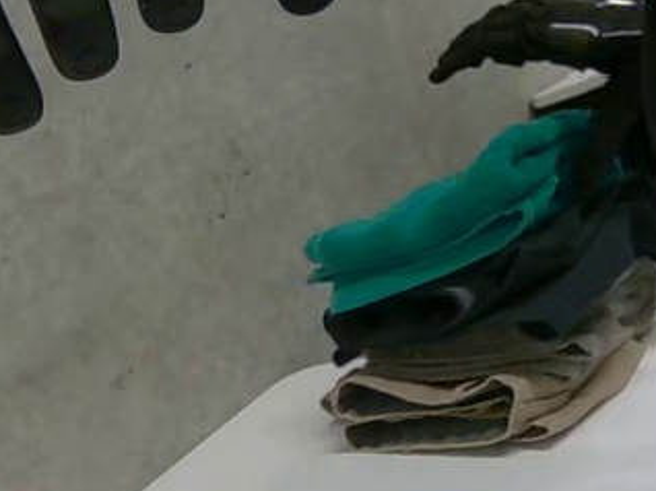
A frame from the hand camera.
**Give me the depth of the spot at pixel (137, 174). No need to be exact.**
The camera sees the spot at pixel (137, 174) at a depth of 88 cm.

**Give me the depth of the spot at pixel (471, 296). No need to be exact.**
The camera sees the spot at pixel (471, 296) at a depth of 57 cm.

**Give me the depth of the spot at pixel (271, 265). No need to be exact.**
The camera sees the spot at pixel (271, 265) at a depth of 102 cm.

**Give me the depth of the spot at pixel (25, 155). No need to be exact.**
The camera sees the spot at pixel (25, 155) at a depth of 78 cm.

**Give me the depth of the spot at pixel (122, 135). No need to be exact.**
The camera sees the spot at pixel (122, 135) at a depth of 88 cm.

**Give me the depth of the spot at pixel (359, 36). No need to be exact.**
The camera sees the spot at pixel (359, 36) at a depth of 129 cm.

